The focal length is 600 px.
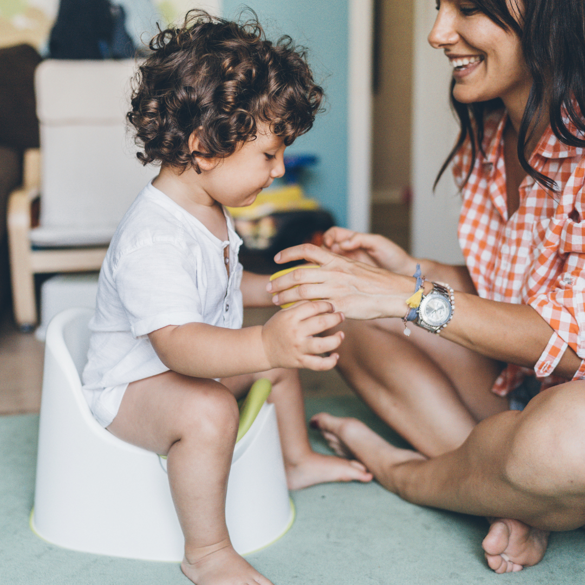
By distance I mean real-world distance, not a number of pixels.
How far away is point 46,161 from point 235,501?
78.6 inches

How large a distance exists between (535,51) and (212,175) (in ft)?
1.65

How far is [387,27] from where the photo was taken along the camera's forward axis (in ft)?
15.4

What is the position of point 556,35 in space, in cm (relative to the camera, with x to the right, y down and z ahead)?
(37, -37, 85)

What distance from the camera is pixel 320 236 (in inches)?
109

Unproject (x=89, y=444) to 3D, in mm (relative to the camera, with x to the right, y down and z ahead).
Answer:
(-296, 222, 867)

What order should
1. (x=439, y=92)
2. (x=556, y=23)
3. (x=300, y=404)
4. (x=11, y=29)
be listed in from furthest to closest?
1. (x=11, y=29)
2. (x=439, y=92)
3. (x=300, y=404)
4. (x=556, y=23)

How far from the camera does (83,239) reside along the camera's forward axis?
2148 millimetres

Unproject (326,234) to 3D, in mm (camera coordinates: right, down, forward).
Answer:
(63, -109, 1114)

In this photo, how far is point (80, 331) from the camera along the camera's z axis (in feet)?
3.51

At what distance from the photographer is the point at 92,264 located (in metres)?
2.16

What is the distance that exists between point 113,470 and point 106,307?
238mm

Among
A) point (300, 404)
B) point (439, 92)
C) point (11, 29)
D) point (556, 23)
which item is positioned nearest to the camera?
point (556, 23)

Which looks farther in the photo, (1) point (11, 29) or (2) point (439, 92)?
(1) point (11, 29)

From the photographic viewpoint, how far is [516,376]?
1.04 m

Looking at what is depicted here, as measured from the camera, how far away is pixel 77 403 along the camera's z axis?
871 mm

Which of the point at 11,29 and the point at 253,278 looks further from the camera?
the point at 11,29

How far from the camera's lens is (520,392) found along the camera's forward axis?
1.06 m

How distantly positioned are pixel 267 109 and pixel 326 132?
2196 mm

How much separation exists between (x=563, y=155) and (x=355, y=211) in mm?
2120

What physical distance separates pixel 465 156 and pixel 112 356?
2.51 ft

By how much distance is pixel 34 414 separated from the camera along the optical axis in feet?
4.63
